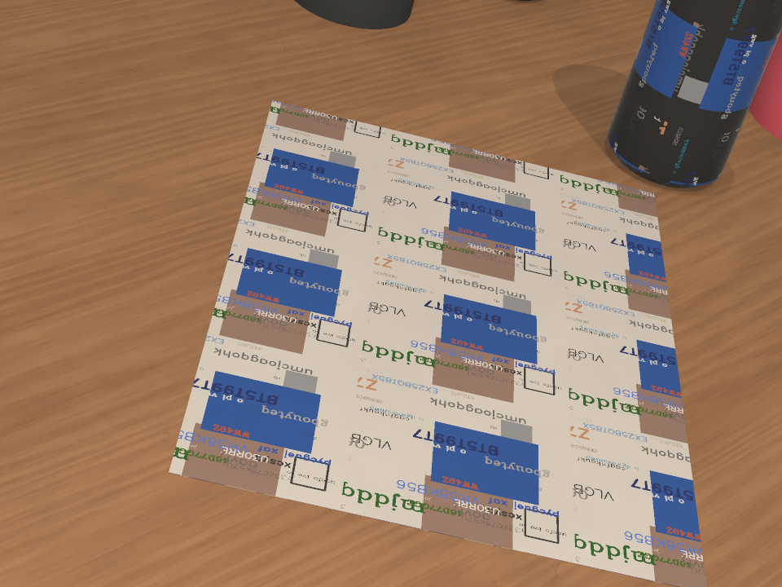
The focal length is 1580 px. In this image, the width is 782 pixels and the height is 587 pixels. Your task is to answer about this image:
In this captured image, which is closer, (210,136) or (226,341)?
(226,341)

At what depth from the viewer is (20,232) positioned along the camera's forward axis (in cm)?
68.7

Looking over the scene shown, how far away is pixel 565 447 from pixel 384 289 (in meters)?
0.118

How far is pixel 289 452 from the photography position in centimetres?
61.3

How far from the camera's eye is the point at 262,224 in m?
0.736

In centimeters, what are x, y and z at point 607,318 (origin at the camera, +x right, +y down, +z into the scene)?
(10.1, 1.2, 74.1)

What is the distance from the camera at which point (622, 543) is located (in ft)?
2.021

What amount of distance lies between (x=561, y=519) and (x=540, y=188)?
250mm

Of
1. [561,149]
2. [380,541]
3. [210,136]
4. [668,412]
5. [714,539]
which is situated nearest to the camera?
[380,541]

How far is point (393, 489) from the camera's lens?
24.01 inches

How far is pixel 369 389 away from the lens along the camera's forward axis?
0.656 m

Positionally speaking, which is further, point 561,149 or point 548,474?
point 561,149

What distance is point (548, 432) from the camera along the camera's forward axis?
661 millimetres

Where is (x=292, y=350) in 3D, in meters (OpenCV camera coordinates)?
(-0.042, 0.024, 0.665)

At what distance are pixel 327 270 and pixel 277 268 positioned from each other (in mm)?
23

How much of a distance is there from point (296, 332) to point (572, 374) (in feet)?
0.406

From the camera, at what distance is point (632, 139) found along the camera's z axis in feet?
2.788

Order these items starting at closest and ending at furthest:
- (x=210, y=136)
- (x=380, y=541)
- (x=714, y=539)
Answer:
(x=380, y=541) → (x=714, y=539) → (x=210, y=136)

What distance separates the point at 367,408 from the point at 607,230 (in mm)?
215

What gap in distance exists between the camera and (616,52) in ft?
3.227

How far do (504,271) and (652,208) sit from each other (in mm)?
123

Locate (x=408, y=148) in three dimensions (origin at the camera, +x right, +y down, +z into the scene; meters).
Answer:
(0.009, -0.075, 0.825)

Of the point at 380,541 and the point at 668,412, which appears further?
the point at 668,412
